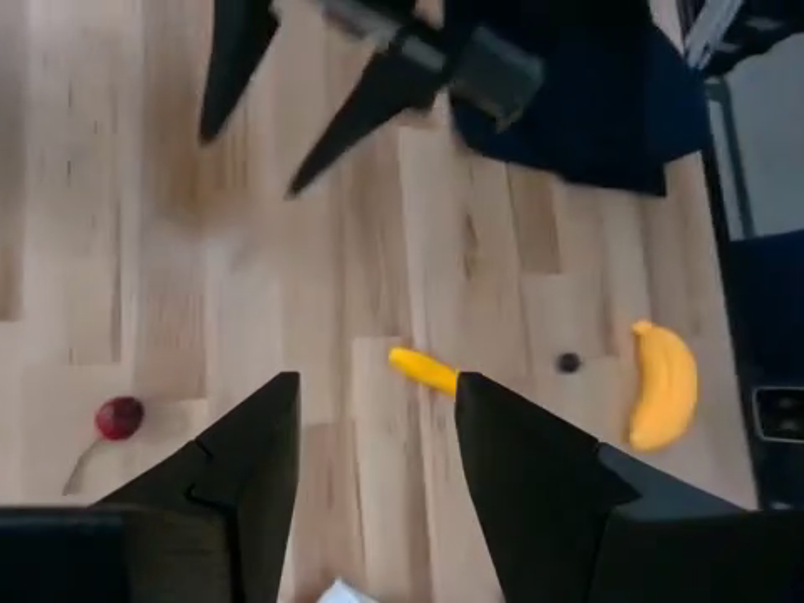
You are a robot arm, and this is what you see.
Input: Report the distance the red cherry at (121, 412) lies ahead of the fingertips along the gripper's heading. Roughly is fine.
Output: About 5 in.
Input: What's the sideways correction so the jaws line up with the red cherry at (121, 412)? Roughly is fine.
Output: Left 5 in.
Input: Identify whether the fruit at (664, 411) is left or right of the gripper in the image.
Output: Right.
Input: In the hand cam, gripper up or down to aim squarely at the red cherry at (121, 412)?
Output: Down.
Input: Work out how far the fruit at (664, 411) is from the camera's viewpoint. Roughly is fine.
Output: About 15 in.
